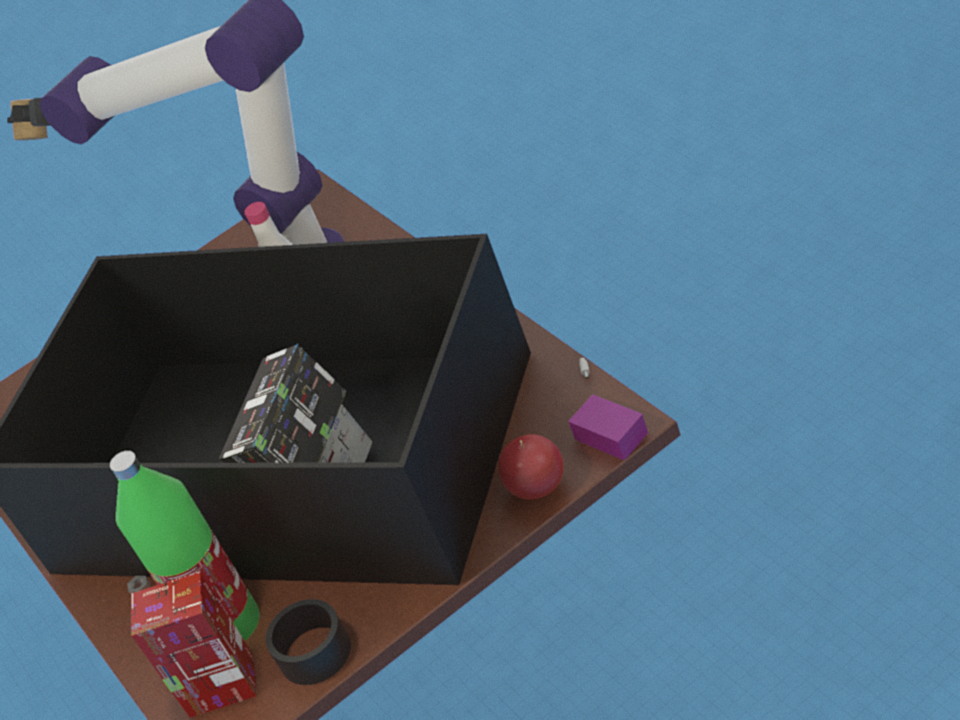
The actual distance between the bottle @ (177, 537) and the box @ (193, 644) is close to 0.12 m.
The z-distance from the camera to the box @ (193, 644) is 1.89 m.
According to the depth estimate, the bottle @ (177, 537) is 1.90 m from the camera.
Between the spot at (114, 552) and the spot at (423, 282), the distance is 0.54 m.
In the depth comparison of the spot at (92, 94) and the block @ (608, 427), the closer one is the block @ (608, 427).
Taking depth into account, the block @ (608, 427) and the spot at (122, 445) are 0.74 m apart.
